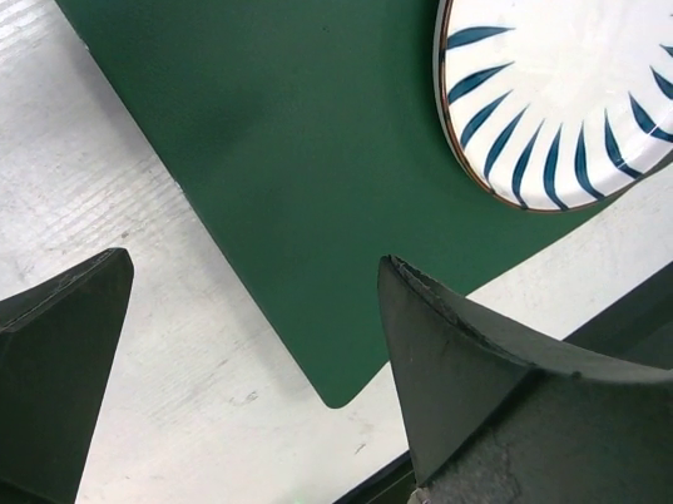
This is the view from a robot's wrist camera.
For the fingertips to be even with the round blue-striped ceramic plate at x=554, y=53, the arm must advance 13.9 centimetres.
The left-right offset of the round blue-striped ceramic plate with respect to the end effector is 14.8 centimetres right.
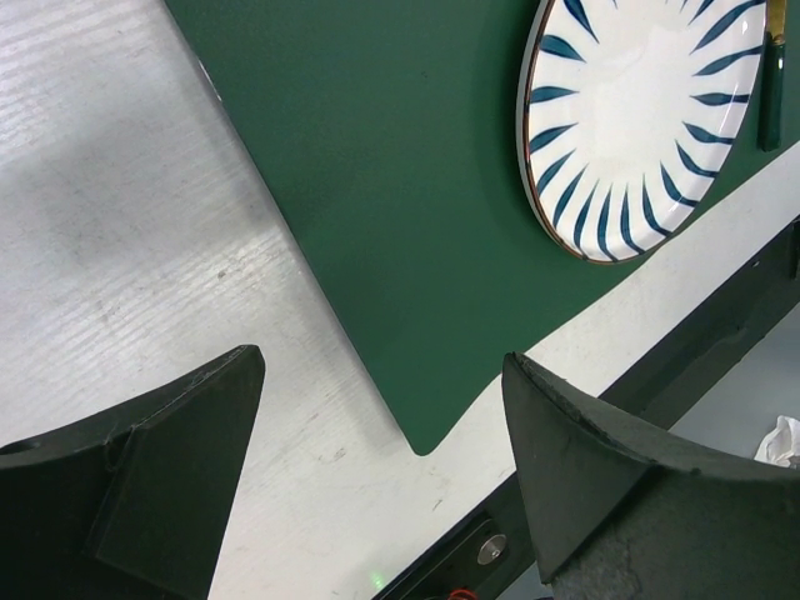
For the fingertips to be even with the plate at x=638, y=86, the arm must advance 19.8 centimetres.
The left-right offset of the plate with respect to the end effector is 14.2 centimetres right.
